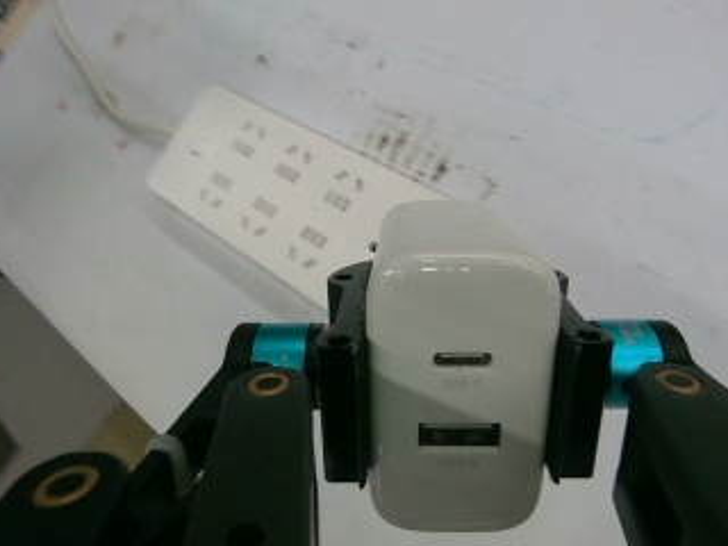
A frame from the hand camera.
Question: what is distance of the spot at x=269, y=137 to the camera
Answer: About 0.318 m.

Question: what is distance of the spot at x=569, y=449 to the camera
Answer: About 0.081 m.

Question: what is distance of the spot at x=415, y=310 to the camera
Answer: About 0.079 m.

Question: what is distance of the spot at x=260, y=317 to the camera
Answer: About 0.319 m.

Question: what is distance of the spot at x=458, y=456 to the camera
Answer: About 0.085 m.

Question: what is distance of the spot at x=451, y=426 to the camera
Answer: About 0.084 m.

